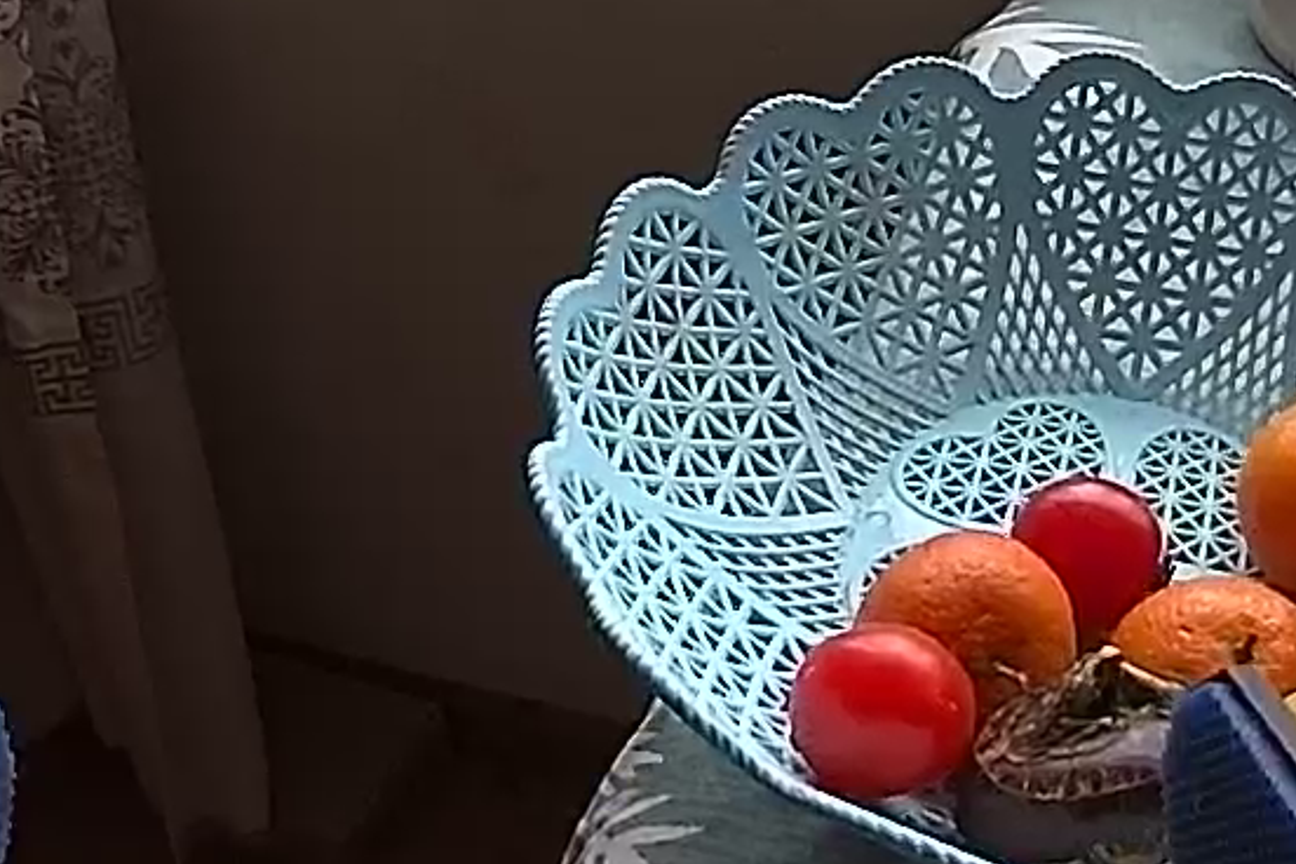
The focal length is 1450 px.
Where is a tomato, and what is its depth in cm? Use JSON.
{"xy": [883, 710], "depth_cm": 20.3}
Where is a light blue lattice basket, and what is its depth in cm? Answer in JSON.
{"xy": [935, 297], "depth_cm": 32.6}
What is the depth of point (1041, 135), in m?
0.33
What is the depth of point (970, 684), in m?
0.21
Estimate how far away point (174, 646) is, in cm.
101.2
